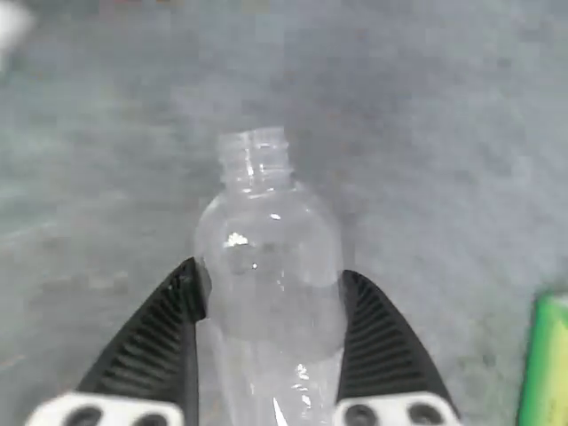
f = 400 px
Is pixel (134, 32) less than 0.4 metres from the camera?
Yes.

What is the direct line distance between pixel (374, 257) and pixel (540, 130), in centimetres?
13.6 centimetres.

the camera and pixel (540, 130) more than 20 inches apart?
No.

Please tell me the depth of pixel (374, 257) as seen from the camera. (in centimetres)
24.0 centimetres.

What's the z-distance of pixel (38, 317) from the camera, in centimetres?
19.8 centimetres.

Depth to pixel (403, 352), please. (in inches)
3.6 inches.

